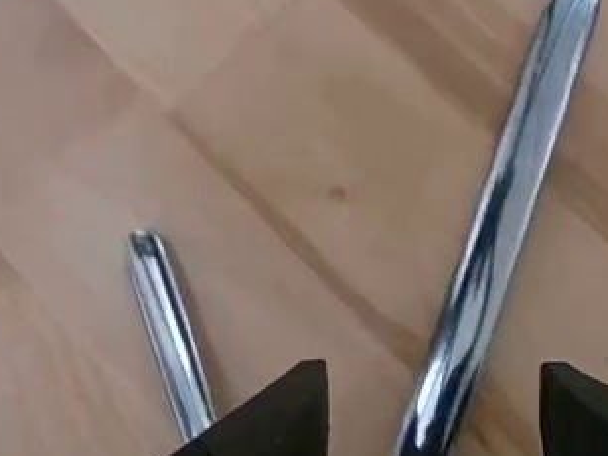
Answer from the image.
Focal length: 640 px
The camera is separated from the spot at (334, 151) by 139 mm.
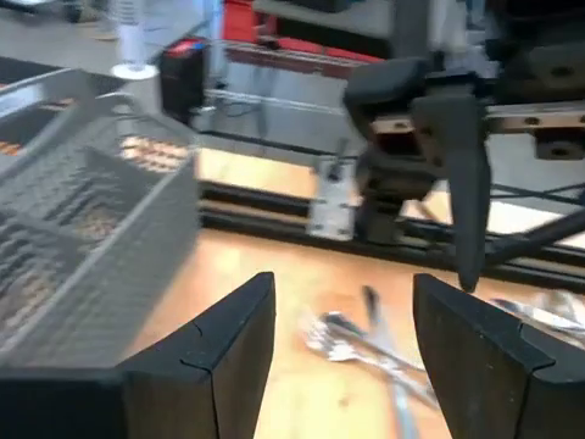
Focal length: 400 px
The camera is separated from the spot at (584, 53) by 141 mm.
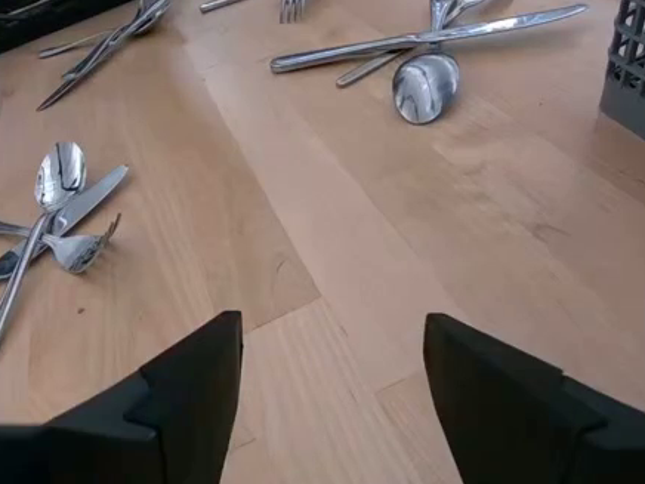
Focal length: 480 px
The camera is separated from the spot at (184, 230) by 261 mm.
